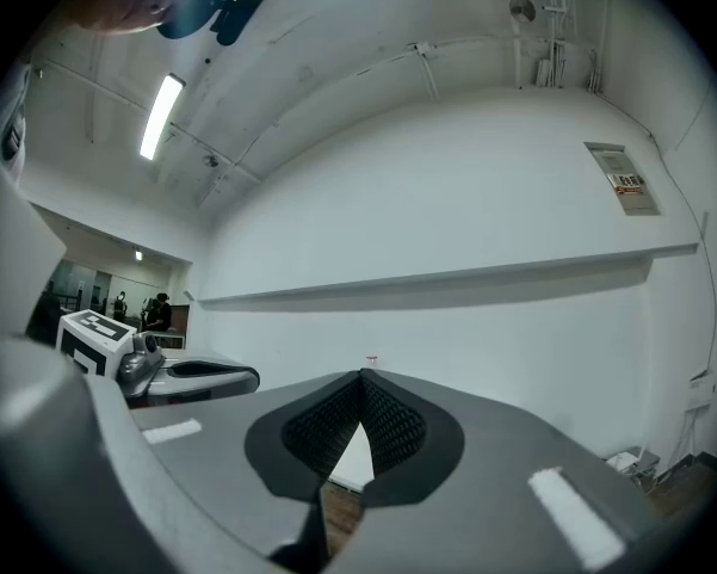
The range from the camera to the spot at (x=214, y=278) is 2.138 metres.
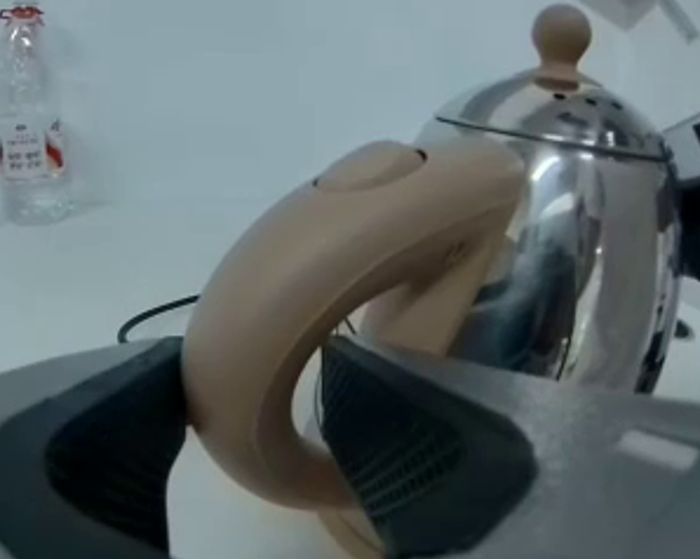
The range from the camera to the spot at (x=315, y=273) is 0.082 metres.
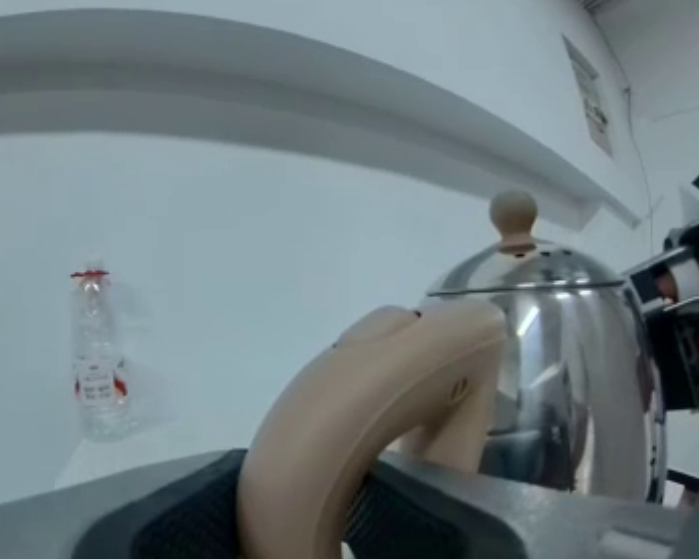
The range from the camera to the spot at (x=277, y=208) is 0.613 metres.
